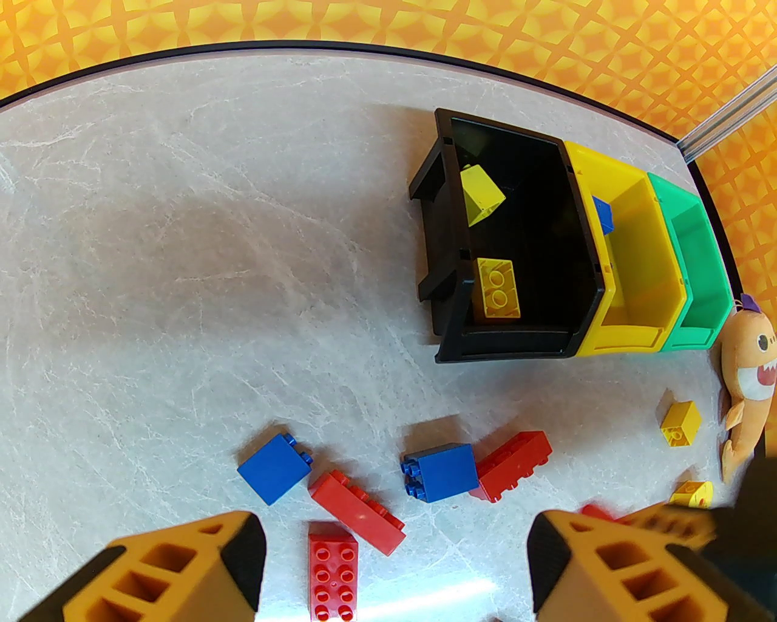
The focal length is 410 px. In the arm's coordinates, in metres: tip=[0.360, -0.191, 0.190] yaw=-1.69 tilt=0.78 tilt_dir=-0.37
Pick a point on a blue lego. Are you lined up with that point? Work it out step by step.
Blue lego: pixel (276, 467)
Where the gripper would land, going straight down: (304, 468)
Error right in the image ≈ -0.018 m
Error up in the image ≈ 0.000 m
Image right, in the arm's axes = (cos(yaw), sin(yaw)) = (cos(-1.69), sin(-1.69)) = (-0.119, -0.993)
Image up, in the arm's axes = (-sin(yaw), cos(yaw)) = (0.993, -0.119)
Move = error right × image right + error up × image up = -0.018 × (-0.119, -0.993) + 0.000 × (0.993, -0.119) = (0.002, 0.018) m
Goal = tip + move = (0.360, -0.191) + (0.002, 0.018) = (0.362, -0.173) m
Length of the move = √(0.002² + 0.018²) = 0.018 m
Lined up (within 0.02 m)? 0.018 < 0.02, so yes
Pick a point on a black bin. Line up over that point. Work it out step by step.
Black bin: pixel (541, 229)
Where the gripper would land, going straight down: (304, 468)
Error right in the image ≈ 0.188 m
Error up in the image ≈ 0.188 m
Image right, in the arm's axes = (cos(yaw), sin(yaw)) = (cos(-1.69), sin(-1.69)) = (-0.119, -0.993)
Image up, in the arm's axes = (-sin(yaw), cos(yaw)) = (0.993, -0.119)
Move = error right × image right + error up × image up = 0.188 × (-0.119, -0.993) + 0.188 × (0.993, -0.119) = (0.164, -0.209) m
Goal = tip + move = (0.360, -0.191) + (0.164, -0.209) = (0.524, -0.400) m
Length of the move = √(0.164² + (-0.209)²) = 0.266 m
Lined up to begin with (within 0.02 m)? 0.266 ≥ 0.02, so no
